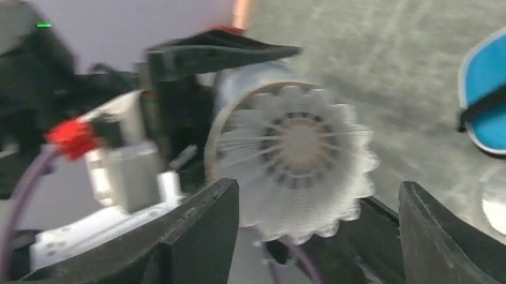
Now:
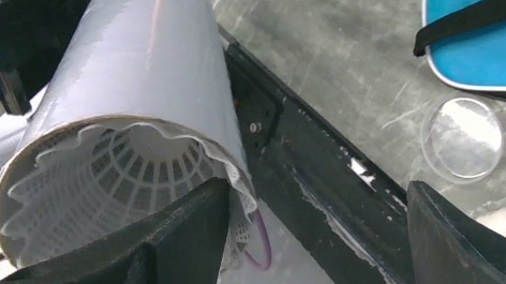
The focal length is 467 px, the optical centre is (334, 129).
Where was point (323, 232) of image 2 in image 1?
out of view
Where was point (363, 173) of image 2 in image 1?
hidden
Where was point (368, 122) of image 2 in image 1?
hidden
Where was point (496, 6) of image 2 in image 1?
out of view
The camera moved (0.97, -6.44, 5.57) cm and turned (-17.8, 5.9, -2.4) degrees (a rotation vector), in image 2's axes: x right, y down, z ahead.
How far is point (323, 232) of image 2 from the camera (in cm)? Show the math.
Match in image 1: out of view, so can't triangulate
Estimated depth: about 45.0 cm
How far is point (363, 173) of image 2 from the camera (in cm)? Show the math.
Match in image 1: hidden, so can't triangulate
Estimated depth: about 41.3 cm
